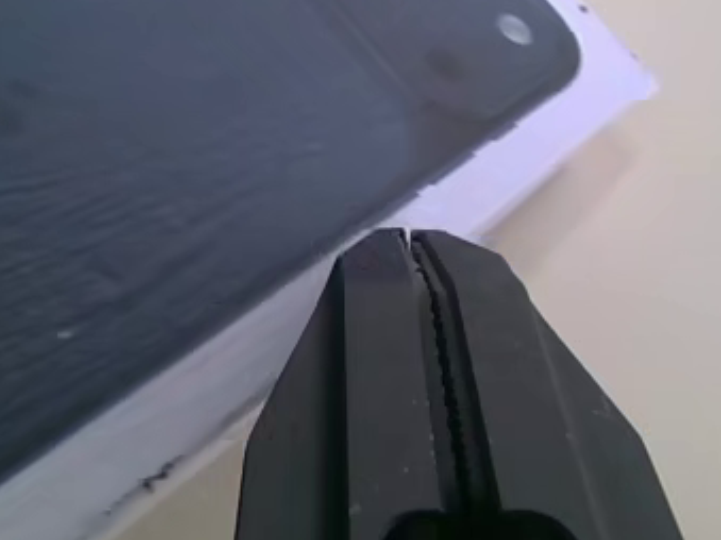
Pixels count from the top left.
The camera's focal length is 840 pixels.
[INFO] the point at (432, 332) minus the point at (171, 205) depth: -22 mm
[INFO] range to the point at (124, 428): 89 mm
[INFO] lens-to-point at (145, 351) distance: 93 mm
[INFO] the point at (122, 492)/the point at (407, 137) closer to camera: the point at (122, 492)
